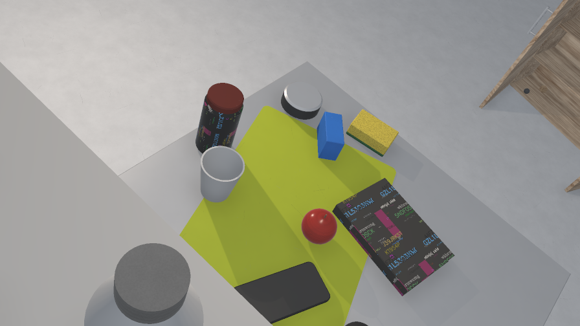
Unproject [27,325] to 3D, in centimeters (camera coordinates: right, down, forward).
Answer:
(-16.1, 10.0, 33.3)

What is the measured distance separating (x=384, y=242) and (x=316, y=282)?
0.156 meters

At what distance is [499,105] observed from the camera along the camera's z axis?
240.4 centimetres

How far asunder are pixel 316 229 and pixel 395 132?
1.118 feet

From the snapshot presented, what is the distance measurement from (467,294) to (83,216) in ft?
2.600

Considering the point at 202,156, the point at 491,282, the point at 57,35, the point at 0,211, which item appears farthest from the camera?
the point at 57,35

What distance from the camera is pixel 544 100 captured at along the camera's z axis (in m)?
2.509

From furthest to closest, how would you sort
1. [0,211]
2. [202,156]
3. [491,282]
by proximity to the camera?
1. [491,282]
2. [202,156]
3. [0,211]

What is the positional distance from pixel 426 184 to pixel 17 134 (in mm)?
874

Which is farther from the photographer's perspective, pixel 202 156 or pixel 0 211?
pixel 202 156

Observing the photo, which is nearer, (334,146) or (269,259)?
(269,259)

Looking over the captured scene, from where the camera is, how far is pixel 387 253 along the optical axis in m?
0.966

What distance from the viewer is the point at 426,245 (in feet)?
3.285

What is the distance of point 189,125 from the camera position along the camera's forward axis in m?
1.851

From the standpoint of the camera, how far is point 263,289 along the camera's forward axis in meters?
0.876

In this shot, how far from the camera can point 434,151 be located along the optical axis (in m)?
2.106

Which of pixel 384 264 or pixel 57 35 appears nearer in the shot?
pixel 384 264

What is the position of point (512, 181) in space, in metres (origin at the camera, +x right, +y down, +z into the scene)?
(0.872, 0.072, 2.124)

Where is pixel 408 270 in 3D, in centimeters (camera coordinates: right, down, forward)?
(20.8, 19.0, 95.6)

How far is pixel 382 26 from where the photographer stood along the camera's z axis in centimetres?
252.4

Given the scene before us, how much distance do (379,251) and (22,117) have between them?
68.1 centimetres

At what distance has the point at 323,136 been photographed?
107.4cm

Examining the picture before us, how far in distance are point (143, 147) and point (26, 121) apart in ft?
4.426
